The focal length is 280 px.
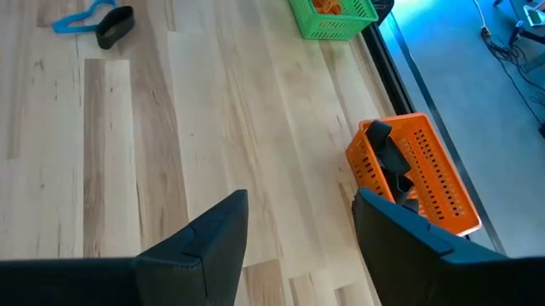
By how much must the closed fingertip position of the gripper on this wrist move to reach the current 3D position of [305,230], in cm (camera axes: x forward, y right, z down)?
(19.5, 2.0, 6.7)

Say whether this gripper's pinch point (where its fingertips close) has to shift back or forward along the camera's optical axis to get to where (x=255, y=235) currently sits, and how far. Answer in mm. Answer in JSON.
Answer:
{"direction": "forward", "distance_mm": 175}

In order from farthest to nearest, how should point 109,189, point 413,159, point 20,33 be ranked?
point 413,159 → point 20,33 → point 109,189

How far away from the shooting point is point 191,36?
0.356 metres

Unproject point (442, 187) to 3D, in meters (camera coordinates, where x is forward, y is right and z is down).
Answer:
(0.345, 0.207, 0.043)

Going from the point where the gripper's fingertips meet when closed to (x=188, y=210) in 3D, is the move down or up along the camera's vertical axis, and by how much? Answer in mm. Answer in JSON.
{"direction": "down", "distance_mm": 38}

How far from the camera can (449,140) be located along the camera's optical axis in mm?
1771

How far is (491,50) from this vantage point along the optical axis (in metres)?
2.412

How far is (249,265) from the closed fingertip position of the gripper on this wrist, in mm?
191

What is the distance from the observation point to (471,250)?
0.201ft

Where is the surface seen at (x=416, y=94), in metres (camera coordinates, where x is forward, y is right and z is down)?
(1.847, 0.933, -0.392)

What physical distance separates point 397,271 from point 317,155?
277mm

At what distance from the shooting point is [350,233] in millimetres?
321

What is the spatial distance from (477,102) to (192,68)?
2.344m

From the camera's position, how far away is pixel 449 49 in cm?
220.0

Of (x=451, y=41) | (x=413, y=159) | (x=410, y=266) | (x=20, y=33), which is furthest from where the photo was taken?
(x=451, y=41)

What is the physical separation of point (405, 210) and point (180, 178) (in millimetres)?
242

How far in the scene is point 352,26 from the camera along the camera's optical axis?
0.414 meters

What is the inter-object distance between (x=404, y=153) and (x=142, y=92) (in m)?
0.342

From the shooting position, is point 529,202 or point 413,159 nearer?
point 413,159

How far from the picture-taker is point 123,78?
11.98 inches

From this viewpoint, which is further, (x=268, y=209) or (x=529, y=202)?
(x=529, y=202)

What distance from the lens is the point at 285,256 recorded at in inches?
11.28

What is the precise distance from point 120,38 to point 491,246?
1.958m

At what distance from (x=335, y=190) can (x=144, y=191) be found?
0.212 meters

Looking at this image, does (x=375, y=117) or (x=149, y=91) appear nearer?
(x=149, y=91)

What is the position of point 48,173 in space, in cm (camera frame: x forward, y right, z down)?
(24.6, -20.6, 1.9)
